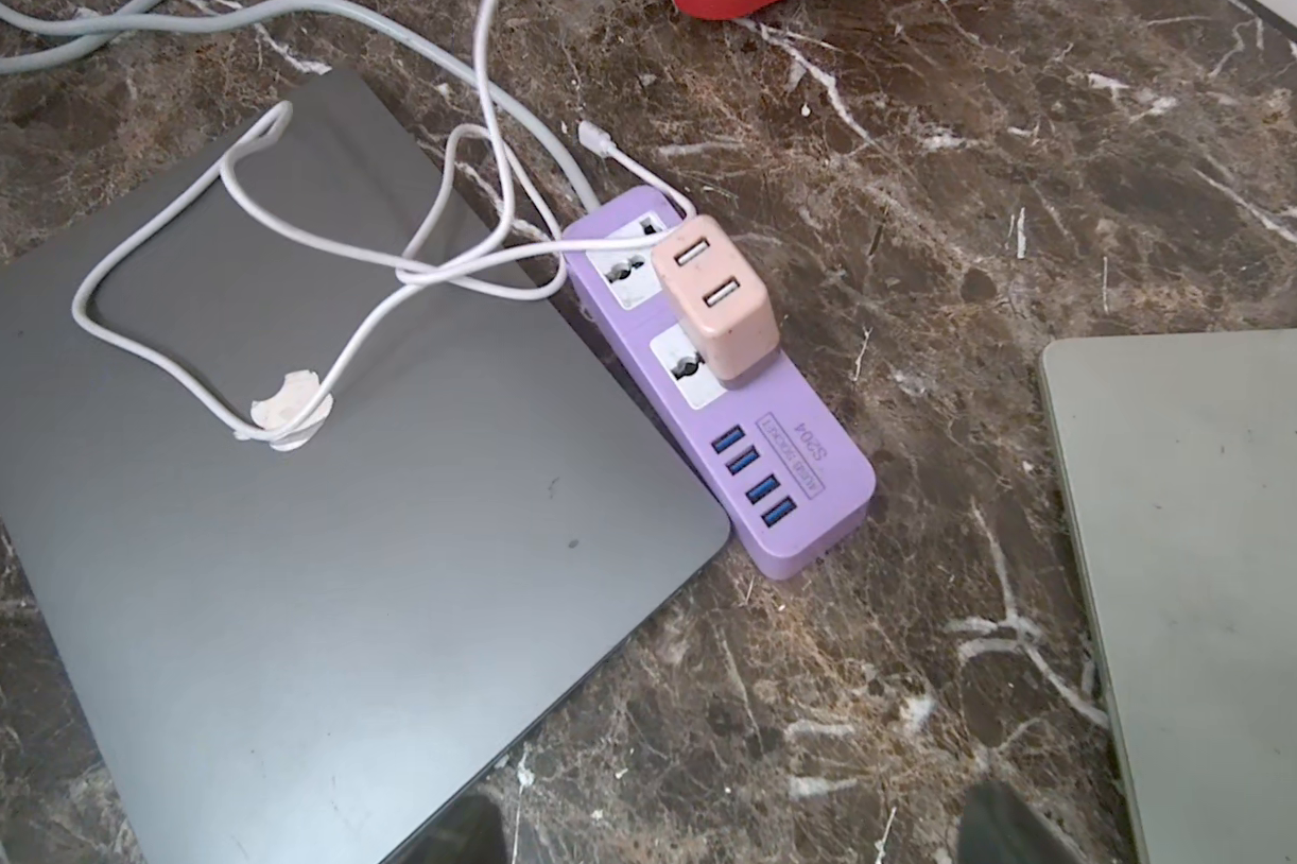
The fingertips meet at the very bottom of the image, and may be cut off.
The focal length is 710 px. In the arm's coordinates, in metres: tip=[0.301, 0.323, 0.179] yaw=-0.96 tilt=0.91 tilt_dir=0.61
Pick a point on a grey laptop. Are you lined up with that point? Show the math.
Grey laptop: at (290, 582)
Where the gripper would land if lowered straight down: (736, 801)
Error right in the image ~ -0.165 m
Error up in the image ~ 0.066 m
Image right, in the arm's axes = (cos(yaw), sin(yaw)) = (cos(-0.96), sin(-0.96)) = (0.574, -0.819)
Image up, in the arm's axes = (-sin(yaw), cos(yaw)) = (0.819, 0.574)
Move = error right * image right + error up * image up = -0.165 * (0.574, -0.819) + 0.066 * (0.819, 0.574) = (-0.041, 0.173) m
Target = tip + move = (0.301, 0.323) + (-0.041, 0.173) = (0.260, 0.496) m
Distance to move = sqrt((-0.041)**2 + 0.173**2) = 0.178 m
Lined up (within 0.02 m)? 0.178 >= 0.02, so no
